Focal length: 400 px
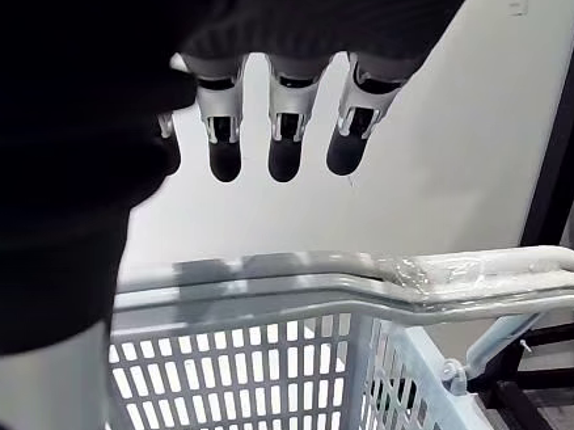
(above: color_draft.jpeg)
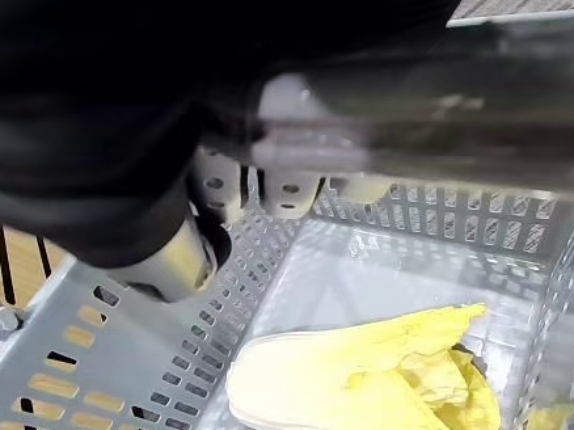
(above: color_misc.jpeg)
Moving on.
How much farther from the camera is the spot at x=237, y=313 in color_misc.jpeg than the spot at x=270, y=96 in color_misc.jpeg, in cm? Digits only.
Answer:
25.6
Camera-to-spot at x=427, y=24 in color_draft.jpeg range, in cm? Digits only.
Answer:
8.2
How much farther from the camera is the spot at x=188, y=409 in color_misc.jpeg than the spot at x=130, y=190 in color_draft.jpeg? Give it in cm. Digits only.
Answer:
23.4
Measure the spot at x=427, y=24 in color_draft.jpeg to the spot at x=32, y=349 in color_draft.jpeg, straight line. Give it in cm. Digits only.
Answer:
9.3
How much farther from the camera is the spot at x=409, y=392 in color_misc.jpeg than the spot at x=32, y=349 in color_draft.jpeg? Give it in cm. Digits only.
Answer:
16.7
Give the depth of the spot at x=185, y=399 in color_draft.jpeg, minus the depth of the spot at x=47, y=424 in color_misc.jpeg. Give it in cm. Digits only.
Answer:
15.3
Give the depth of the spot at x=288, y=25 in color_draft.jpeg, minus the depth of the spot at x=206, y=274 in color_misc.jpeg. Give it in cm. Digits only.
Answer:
-3.4
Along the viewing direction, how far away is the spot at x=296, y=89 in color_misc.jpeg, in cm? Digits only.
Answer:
6.3
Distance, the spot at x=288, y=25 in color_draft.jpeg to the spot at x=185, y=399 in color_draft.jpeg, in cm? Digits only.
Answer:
34.9
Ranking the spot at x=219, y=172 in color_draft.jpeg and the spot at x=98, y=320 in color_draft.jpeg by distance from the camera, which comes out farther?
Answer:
spot at x=219, y=172 in color_draft.jpeg
